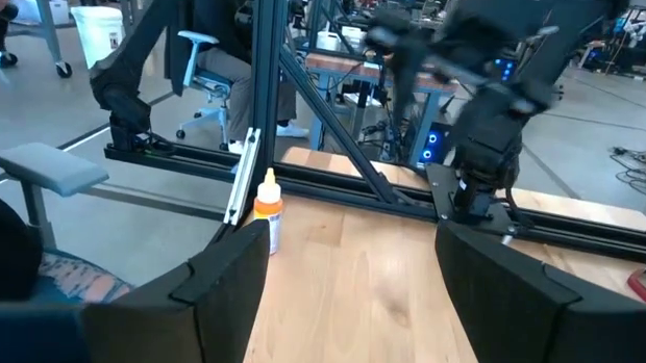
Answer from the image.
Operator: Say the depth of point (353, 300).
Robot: It's roughly 401mm from the lens.
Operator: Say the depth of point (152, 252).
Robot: It's roughly 1517mm from the lens.
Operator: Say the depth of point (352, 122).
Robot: It's roughly 3035mm from the lens.
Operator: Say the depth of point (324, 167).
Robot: It's roughly 674mm from the lens.
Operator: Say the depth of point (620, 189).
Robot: It's roughly 2784mm from the lens.
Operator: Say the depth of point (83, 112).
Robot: It's roughly 2739mm from the lens.
